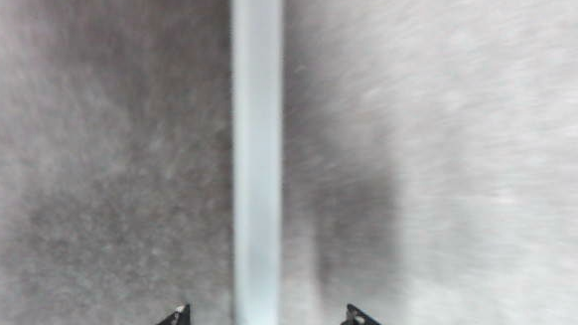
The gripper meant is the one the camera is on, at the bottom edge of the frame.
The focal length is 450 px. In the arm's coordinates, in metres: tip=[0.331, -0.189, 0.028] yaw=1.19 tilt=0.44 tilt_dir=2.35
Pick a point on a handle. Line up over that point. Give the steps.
Handle: pixel (257, 241)
Where the gripper would land: (265, 320)
Gap right in the picture ≈ -0.002 m
Gap up in the picture ≈ 0.024 m
Picture right, in the arm's axes = (cos(yaw), sin(yaw)) = (cos(1.19), sin(1.19)) = (0.372, 0.928)
Picture up, in the arm's axes = (-sin(yaw), cos(yaw)) = (-0.928, 0.372)
Move = gap right * picture right + gap up * picture up = -0.002 * (0.372, 0.928) + 0.024 * (-0.928, 0.372) = (-0.023, 0.007) m
Target = tip + move = (0.331, -0.189) + (-0.023, 0.007) = (0.308, -0.182) m
Length of the move = sqrt((-0.023)^2 + 0.007^2) = 0.024 m
Lined up before the move (within 0.02 m)? 0.024 >= 0.02, so no
